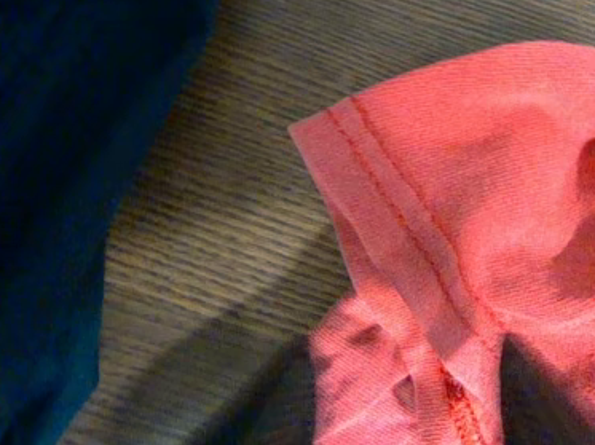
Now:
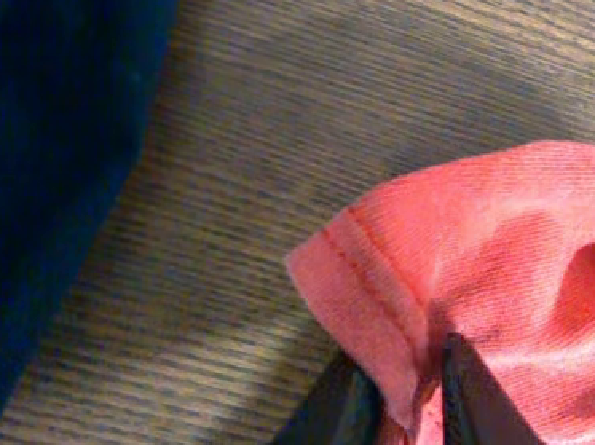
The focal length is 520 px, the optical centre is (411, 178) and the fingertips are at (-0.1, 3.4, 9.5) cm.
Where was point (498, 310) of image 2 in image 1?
[493, 194]
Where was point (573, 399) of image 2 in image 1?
[571, 281]
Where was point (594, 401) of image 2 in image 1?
[591, 282]
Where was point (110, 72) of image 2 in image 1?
out of view
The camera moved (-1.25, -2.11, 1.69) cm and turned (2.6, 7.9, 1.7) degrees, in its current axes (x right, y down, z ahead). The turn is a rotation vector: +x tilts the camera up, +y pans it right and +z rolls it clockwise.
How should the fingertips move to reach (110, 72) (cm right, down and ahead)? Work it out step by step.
In image 1: out of view, so can't triangulate
Depth by eye ≈ 8.9 cm
Right of the camera = (x - centre x) × depth / focal length = (110 - 411) × 8.9 / 520 = -5.2 cm
Down from the camera = (y - centre y) × depth / focal length = (72 - 178) × 8.9 / 520 = -1.8 cm
Offset = (right, down, depth) - fingertips = (-5.2, -1.8, 8.9) - (-0.1, 3.4, 9.5) = (-5.1, -5.2, -0.6) cm
Between the fingers? no
